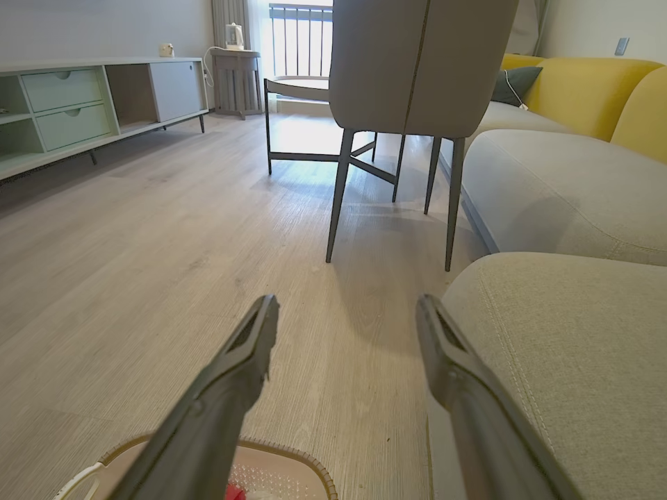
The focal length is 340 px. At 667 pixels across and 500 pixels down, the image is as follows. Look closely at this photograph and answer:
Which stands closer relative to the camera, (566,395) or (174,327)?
(566,395)

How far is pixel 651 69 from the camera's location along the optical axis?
1424mm

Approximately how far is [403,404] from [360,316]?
266mm

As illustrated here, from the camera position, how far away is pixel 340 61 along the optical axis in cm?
84.2

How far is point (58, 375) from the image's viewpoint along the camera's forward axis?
70.5 cm

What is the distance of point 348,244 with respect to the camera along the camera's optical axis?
122.2 centimetres

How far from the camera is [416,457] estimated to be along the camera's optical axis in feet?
1.88

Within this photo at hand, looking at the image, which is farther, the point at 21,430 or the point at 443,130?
the point at 443,130

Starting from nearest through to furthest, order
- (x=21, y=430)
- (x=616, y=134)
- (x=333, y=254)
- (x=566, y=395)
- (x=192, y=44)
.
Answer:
1. (x=566, y=395)
2. (x=21, y=430)
3. (x=333, y=254)
4. (x=616, y=134)
5. (x=192, y=44)

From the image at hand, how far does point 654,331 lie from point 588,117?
5.862 feet

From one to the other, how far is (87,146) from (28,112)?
0.28 meters

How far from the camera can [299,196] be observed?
161.7cm

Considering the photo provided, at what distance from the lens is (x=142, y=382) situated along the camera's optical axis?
69.5 cm

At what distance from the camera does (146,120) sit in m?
2.13

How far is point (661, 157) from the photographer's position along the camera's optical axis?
1214 millimetres

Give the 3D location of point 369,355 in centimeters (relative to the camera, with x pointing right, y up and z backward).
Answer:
(8.3, -23.7, -77.0)

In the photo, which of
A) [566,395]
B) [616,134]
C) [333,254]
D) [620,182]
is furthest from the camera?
[616,134]

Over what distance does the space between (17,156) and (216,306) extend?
49.24 inches

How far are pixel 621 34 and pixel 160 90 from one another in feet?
9.38

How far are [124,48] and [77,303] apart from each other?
7.139ft

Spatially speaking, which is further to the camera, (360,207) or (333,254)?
(360,207)

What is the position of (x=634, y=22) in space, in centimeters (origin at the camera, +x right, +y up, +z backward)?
(177.0, 134.0, -187.2)

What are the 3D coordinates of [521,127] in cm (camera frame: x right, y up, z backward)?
(88.2, 57.7, -156.6)
